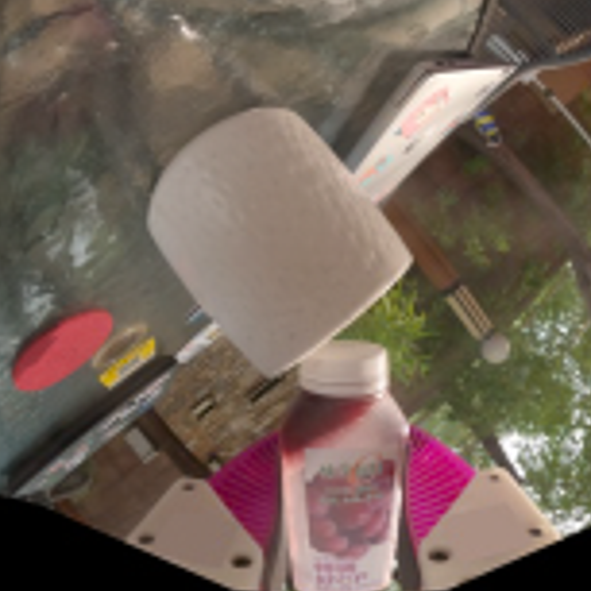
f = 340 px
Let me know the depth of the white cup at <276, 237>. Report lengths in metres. About 0.128 metres from the camera.
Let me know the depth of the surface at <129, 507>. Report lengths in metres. About 3.699 metres from the camera.
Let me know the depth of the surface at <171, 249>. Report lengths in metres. About 0.148 metres from the camera.
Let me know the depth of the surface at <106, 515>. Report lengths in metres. About 3.739 metres from the camera.
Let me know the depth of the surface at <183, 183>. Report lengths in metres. About 0.131 metres from the camera.
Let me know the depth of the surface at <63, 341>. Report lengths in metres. About 0.179 metres from the camera.
